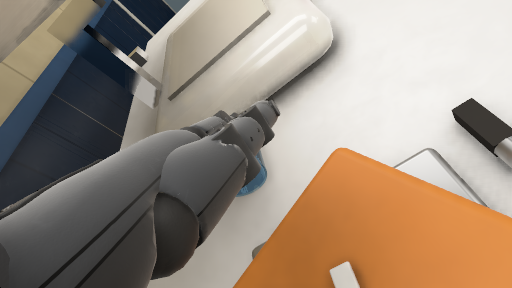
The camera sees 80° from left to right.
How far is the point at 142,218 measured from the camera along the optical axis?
7.4 cm

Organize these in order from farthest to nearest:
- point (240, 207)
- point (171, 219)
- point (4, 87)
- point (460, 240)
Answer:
point (4, 87) → point (240, 207) → point (460, 240) → point (171, 219)

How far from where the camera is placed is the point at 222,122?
17.1cm

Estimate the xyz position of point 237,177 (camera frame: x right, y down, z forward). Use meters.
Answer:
(-0.007, 0.012, 0.111)

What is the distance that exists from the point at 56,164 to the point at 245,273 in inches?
35.70

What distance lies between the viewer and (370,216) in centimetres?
25.2

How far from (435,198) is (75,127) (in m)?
1.19

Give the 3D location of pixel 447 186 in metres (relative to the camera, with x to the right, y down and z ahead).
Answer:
(0.172, 0.038, 0.273)

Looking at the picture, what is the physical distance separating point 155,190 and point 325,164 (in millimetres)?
249

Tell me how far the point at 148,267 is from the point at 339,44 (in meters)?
0.55

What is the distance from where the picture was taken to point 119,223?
6.8 cm

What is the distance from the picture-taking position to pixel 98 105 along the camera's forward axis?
128.5 cm

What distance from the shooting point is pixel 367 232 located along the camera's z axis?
247 millimetres

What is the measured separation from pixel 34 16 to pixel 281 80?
43.6 cm

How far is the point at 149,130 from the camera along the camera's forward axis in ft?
2.98

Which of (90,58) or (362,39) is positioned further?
(90,58)

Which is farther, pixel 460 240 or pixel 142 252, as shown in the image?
pixel 460 240

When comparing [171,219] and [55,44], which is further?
[55,44]

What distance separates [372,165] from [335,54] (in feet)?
1.04

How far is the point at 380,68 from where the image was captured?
451 millimetres

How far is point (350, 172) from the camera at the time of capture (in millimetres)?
288

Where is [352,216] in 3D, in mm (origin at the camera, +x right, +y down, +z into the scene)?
(83, 63, 262)

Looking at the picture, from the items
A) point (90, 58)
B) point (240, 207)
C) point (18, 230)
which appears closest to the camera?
point (18, 230)
